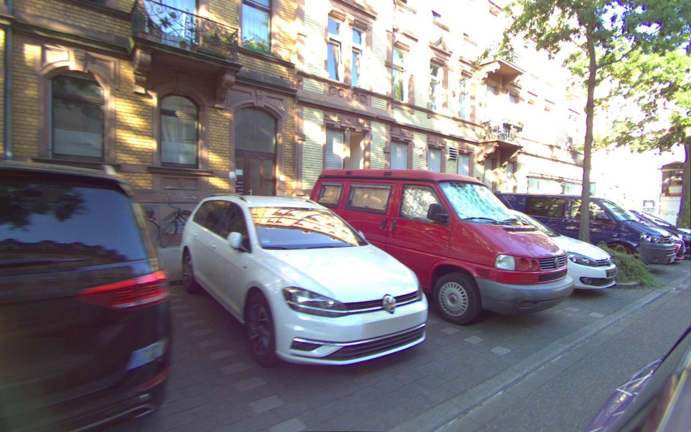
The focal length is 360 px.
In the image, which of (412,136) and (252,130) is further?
(412,136)

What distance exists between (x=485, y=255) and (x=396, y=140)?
10.9 m

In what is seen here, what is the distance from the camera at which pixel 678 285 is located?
7.60 meters

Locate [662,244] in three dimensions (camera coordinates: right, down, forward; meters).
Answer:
(7.87, 0.77, 8.75)

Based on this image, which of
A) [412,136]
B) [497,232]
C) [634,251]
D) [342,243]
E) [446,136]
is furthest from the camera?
[446,136]

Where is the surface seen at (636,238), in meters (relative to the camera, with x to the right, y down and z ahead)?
(7.47, 0.63, 9.02)

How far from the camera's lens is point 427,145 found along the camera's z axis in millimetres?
15562

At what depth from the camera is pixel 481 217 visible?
185 inches

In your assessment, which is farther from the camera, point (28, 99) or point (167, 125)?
point (167, 125)

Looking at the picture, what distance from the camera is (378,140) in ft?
44.4

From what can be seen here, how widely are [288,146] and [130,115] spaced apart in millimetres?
4357

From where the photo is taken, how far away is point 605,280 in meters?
6.15

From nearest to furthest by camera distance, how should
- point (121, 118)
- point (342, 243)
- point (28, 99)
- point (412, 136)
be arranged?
point (342, 243) → point (28, 99) → point (121, 118) → point (412, 136)

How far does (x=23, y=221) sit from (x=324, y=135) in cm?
1065

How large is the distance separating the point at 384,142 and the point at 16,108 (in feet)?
34.6

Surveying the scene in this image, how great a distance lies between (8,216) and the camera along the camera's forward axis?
5.28 feet

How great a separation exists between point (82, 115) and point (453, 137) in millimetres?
14919

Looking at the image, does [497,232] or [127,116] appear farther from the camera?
[127,116]

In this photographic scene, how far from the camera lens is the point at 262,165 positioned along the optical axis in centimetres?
1097

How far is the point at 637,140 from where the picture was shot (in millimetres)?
18982

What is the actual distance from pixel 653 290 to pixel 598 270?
1956mm

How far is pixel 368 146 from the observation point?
13245 millimetres

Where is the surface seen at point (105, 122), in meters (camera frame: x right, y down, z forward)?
(-5.52, -2.03, 8.38)
